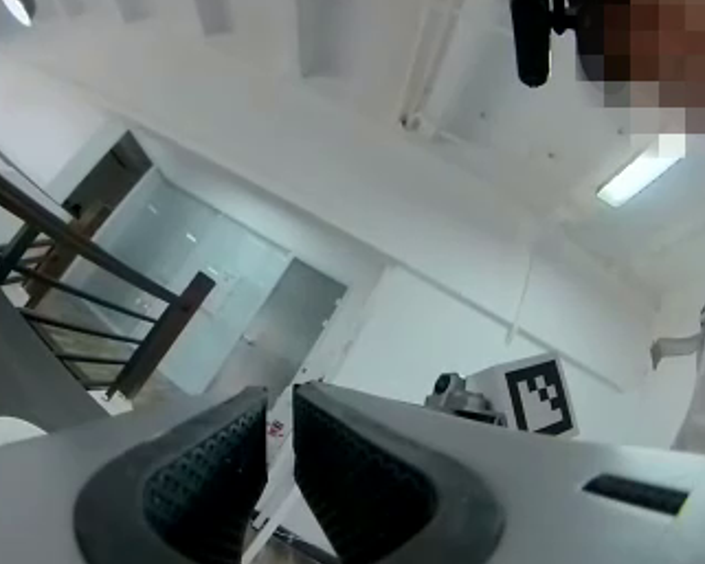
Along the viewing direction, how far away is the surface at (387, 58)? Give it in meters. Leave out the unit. 2.62
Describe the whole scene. A tilted view shows a white-walled indoor space with a lit ceiling light, a dark railing and a glass partition on the left. Two dark, textured gripper fingers are at the bottom, with a black-and-white square marker beyond them to the right. A pixelated patch covers the top right corner.
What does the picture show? It shows a tilted view from a gripper of a white room with a railing, a glass partition and a black-and-white marker.
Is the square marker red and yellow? No, the square marker is black and white.
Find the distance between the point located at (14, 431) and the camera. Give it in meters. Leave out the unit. 0.35
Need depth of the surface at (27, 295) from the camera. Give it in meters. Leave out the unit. 2.25
